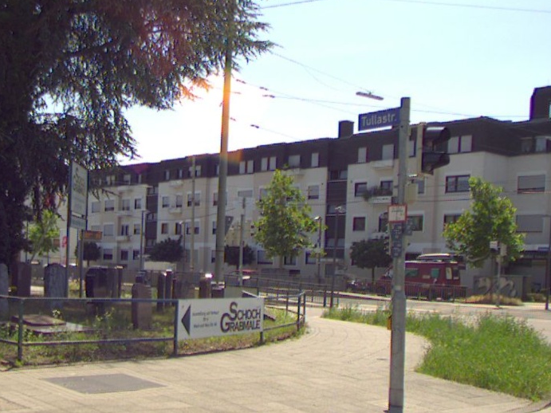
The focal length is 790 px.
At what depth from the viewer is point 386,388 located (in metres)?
10.6

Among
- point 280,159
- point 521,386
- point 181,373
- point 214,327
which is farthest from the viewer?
point 280,159

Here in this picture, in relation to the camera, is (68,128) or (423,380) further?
(68,128)

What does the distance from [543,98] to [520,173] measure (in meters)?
6.42

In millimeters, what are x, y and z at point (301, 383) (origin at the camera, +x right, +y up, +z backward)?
(305, -2168, -10190)

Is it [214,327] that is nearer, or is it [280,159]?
[214,327]

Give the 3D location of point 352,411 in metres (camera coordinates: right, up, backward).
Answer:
(0.82, -2.18, -8.95)

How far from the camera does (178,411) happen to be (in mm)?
7672

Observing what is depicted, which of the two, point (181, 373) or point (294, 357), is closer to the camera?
point (181, 373)

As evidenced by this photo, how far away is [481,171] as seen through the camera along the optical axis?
61.5m

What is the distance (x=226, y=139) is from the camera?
28402mm

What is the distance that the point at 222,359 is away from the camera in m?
11.7

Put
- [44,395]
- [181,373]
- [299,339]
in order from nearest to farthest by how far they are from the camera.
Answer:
[44,395] → [181,373] → [299,339]

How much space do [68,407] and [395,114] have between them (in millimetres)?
5107

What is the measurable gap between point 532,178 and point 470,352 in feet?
171

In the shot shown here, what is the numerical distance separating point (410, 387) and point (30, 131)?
41.1ft

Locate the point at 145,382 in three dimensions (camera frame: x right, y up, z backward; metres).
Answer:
(-1.51, -1.98, -9.10)

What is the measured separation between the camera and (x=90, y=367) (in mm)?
9633

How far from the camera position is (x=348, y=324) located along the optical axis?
73.4 ft

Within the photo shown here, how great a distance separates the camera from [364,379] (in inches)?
438

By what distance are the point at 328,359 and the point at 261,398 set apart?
3771mm

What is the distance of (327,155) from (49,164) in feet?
172

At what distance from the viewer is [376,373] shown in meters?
11.7
